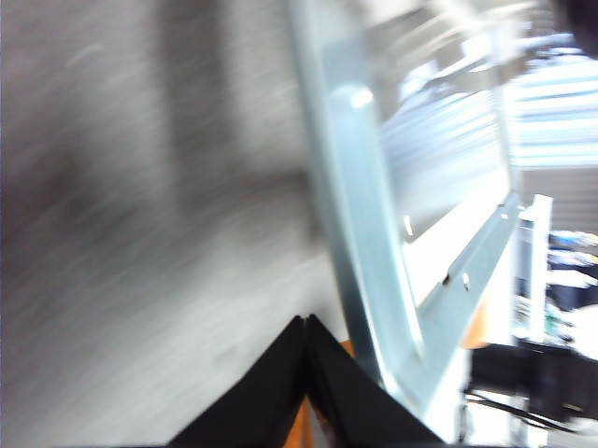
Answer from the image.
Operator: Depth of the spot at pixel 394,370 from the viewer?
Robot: ~0.153m
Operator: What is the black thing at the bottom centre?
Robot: It looks like part of the robot's or hand-held gripper.
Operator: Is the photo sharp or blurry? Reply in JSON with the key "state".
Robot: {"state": "blurry"}
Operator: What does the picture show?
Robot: A blurry, tilted close-up shows a pale blue-grey frame beside a dark grey surface, with black gripper parts at the bottom and a cluttered background on the right.
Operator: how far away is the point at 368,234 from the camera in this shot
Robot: ~0.160m
